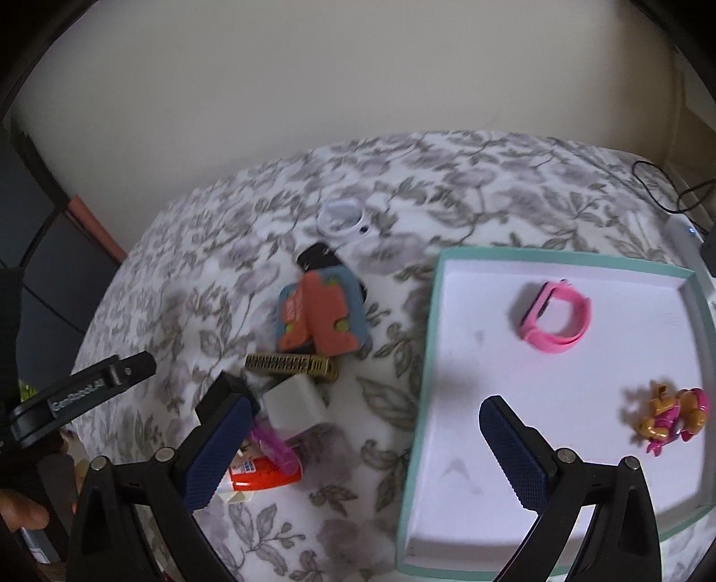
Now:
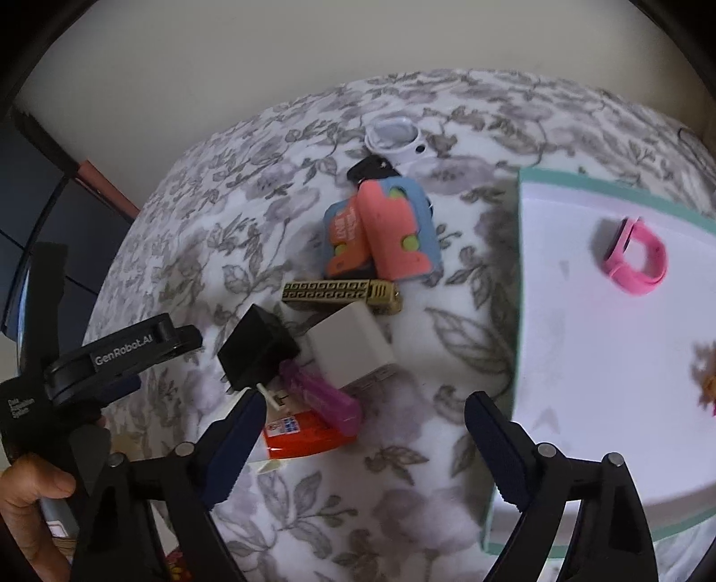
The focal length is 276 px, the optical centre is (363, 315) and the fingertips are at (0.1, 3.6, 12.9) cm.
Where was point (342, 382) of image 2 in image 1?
[287, 436]
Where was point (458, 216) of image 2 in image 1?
[390, 294]
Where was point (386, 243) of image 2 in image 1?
[322, 326]
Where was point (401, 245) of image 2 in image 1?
[334, 327]
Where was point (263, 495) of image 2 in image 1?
[233, 523]
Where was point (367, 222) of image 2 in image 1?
[308, 307]
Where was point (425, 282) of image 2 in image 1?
[357, 355]
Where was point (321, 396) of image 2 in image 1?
[271, 446]
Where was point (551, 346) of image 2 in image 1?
[461, 407]
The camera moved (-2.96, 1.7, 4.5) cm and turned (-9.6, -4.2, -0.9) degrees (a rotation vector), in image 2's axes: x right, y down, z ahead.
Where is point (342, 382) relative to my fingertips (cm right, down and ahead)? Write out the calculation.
Match in image 1: (287, 436)
Lens distortion: too large to triangulate
Depth by eye: about 14.4 cm
Right of the camera = (x - centre x) * depth / focal length = (342 - 363) * 14.4 / 276 = -1.1 cm
Down from the camera = (y - centre y) * depth / focal length = (382 - 315) * 14.4 / 276 = 3.5 cm
From the fingertips = (right, down, depth) - fingertips = (-1.1, 3.5, 14.4) - (0.1, 3.6, 12.9) = (-1.2, -0.1, 1.5) cm
Between the fingers? maybe
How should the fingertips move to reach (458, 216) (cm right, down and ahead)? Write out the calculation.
Match in image 1: (390, 294)
Lens distortion: too large to triangulate
Depth by eye: about 18.8 cm
Right of the camera: about 7.2 cm
Down from the camera: about -7.4 cm
From the fingertips = (right, down, depth) - fingertips = (7.2, -7.4, 18.8) - (0.1, 3.6, 12.9) = (7.1, -11.0, 5.9) cm
Between the fingers? no
